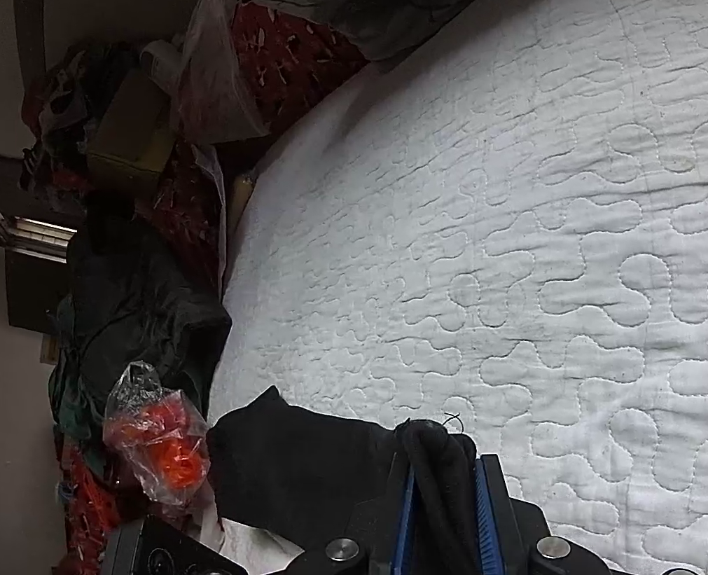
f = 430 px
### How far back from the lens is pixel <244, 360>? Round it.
0.54 m

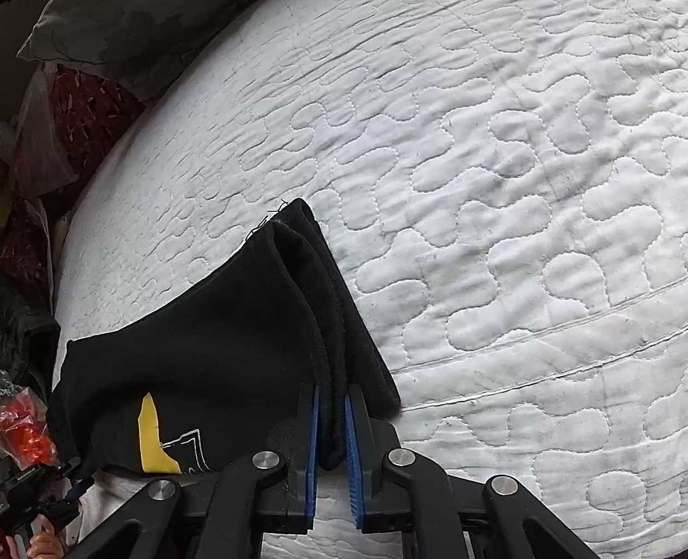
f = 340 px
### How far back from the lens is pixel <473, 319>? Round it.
0.11 m

